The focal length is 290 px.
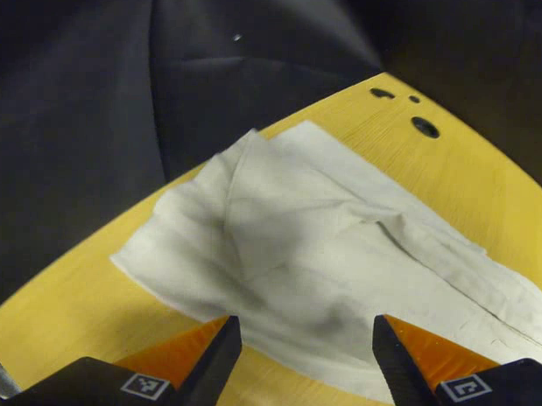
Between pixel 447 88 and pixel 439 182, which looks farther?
pixel 447 88

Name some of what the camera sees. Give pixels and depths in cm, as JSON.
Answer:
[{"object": "trousers", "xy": [310, 252], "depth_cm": 21.0}]

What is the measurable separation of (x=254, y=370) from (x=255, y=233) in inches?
4.56

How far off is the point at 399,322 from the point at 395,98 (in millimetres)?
459

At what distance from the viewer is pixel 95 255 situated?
0.186 meters

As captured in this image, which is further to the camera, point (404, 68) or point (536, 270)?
point (404, 68)

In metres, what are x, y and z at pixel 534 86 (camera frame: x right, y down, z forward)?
(0.422, -0.220, 0.263)

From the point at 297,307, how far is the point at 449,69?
0.524 m

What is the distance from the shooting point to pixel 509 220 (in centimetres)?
28.5

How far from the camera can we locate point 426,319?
7.16 inches

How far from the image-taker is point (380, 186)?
27.6 cm

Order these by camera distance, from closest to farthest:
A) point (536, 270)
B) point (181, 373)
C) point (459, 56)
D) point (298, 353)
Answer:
point (181, 373), point (298, 353), point (536, 270), point (459, 56)

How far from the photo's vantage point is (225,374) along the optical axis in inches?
4.23

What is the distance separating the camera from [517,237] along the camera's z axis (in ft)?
0.874

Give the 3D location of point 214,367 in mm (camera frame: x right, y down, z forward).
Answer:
(-25, 76, 95)

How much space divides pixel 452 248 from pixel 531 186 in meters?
0.345

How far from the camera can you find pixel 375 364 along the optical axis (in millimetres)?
158

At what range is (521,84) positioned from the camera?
0.284 meters
